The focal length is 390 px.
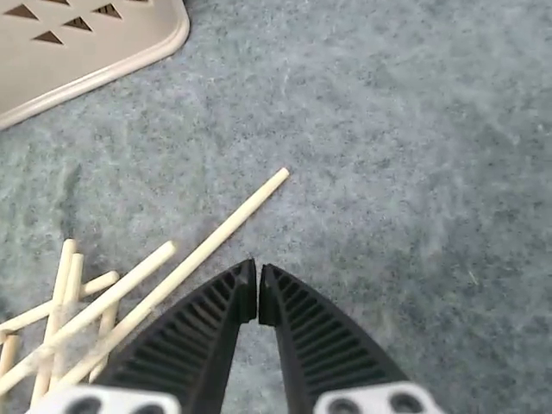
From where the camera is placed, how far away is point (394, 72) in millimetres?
180

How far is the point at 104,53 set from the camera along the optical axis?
205 mm

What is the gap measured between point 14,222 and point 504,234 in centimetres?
22.4

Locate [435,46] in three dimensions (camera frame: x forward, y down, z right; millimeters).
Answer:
(180, -74, 69)

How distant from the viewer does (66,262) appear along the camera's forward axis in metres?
0.172

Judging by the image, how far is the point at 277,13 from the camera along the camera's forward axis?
207 millimetres

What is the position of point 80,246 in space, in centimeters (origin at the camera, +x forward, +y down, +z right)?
(18.3, 1.8, -9.5)

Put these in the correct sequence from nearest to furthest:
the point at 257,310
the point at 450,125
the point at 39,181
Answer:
the point at 257,310, the point at 450,125, the point at 39,181

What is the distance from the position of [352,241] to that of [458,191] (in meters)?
0.046

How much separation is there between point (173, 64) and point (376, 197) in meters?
0.131

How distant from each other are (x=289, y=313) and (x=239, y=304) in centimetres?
2.0

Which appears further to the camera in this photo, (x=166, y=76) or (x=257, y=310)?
(x=166, y=76)

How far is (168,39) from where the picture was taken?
0.211 metres

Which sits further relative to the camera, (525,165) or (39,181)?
(39,181)

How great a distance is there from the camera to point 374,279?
0.151 m

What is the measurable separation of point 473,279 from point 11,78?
23.6cm

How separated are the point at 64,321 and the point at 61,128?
106 mm

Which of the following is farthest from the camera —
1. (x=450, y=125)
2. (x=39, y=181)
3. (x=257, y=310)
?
(x=39, y=181)

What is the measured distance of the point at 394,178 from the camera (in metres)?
0.163

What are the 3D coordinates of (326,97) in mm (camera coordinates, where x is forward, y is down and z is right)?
(183, -52, 20)

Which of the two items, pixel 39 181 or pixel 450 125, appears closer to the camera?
pixel 450 125

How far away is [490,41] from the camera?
0.572 ft

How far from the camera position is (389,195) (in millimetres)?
161
